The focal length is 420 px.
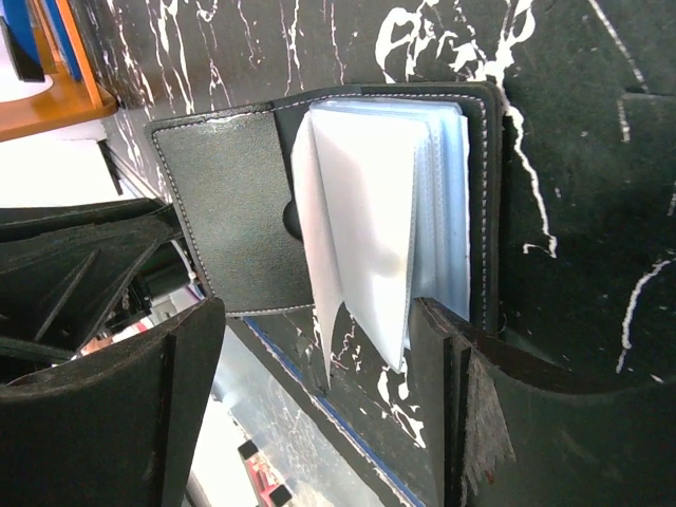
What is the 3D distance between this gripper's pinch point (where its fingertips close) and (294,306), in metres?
0.069

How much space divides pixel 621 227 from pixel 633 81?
0.113 feet

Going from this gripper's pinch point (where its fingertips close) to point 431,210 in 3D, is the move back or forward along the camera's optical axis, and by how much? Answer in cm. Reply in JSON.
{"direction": "back", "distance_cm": 2.1}

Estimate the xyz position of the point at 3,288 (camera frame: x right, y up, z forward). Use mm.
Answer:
(-144, -13, 176)

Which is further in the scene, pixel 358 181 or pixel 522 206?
pixel 358 181

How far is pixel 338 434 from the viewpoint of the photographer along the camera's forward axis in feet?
1.122

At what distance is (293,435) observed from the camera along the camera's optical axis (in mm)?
487

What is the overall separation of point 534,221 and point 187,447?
119 millimetres

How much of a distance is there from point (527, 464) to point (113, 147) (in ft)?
2.182

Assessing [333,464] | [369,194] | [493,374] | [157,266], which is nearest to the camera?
[493,374]

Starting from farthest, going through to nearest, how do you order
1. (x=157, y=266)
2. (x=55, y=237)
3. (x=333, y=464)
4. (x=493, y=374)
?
(x=157, y=266) → (x=333, y=464) → (x=55, y=237) → (x=493, y=374)

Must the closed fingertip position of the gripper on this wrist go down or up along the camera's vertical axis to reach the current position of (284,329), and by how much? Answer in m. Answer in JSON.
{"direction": "down", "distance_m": 0.042}

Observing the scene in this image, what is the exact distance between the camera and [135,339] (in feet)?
0.341

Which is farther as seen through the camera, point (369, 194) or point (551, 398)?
point (369, 194)

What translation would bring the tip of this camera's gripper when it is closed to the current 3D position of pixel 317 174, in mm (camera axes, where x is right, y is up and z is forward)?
(-1, 50, 21)

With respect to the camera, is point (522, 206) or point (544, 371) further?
point (522, 206)

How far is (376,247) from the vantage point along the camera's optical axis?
150 millimetres

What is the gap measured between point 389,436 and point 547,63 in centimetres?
23.7

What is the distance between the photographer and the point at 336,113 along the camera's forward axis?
0.476 feet

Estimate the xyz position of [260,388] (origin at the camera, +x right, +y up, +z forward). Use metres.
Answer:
(-0.097, -0.162, 0.514)

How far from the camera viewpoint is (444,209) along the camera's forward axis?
12.8 cm

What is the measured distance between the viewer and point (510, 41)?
105 mm

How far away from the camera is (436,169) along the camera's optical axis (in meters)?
0.122

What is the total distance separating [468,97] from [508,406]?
8.3cm

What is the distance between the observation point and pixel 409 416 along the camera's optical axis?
0.234 m

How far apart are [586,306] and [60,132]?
70.1 centimetres

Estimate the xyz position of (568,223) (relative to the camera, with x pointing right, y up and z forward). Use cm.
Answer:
(6.3, 0.9, 11.4)
